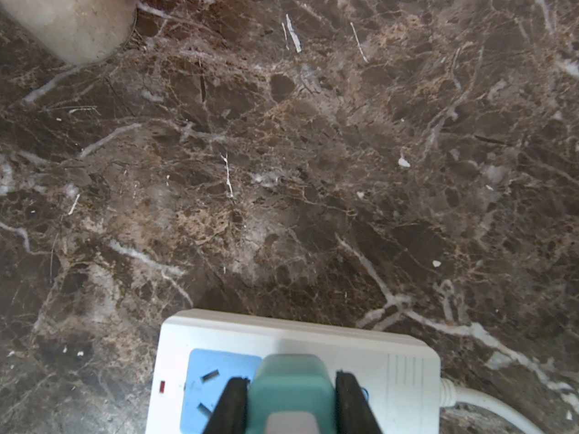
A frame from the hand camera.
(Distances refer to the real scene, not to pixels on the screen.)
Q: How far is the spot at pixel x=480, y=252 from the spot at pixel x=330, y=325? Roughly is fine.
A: 9 centimetres.
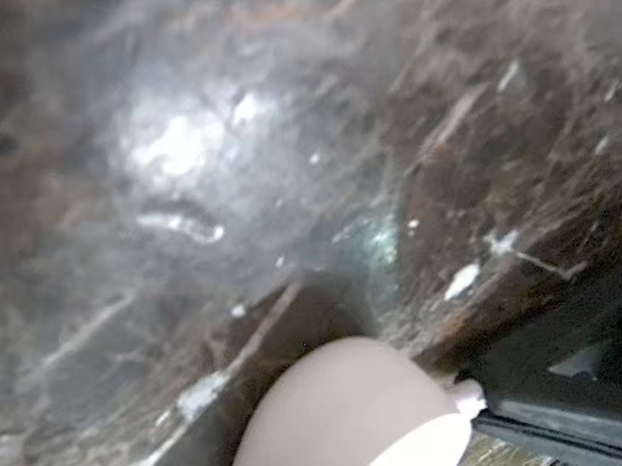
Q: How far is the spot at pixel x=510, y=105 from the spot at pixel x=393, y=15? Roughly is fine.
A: 4 centimetres.
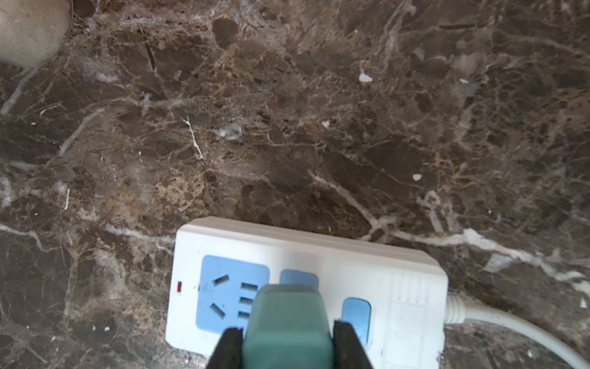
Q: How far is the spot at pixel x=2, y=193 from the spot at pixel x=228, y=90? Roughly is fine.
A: 17 centimetres.
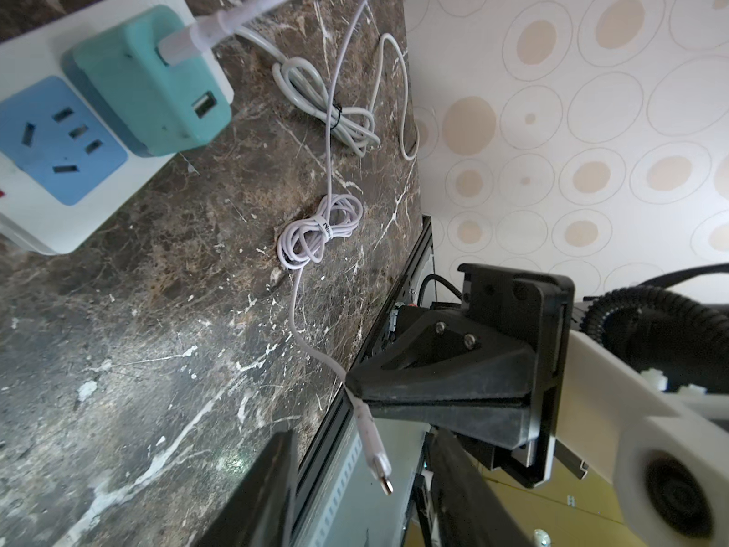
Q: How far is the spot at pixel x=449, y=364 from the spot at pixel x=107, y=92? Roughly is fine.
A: 17 centimetres.
